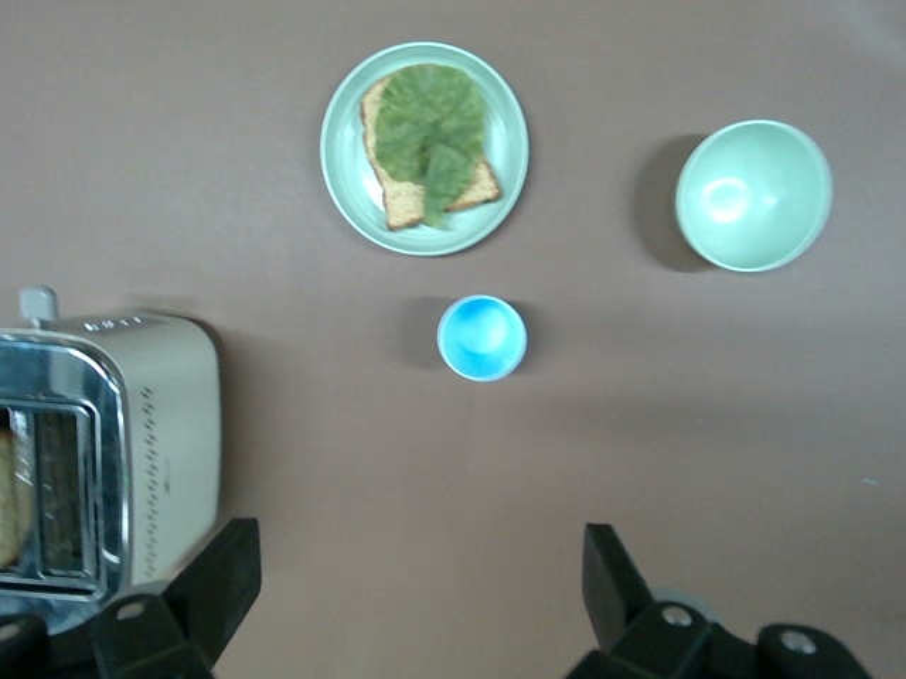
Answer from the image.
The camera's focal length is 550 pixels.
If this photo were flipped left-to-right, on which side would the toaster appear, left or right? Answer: right
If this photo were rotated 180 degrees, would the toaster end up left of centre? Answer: no
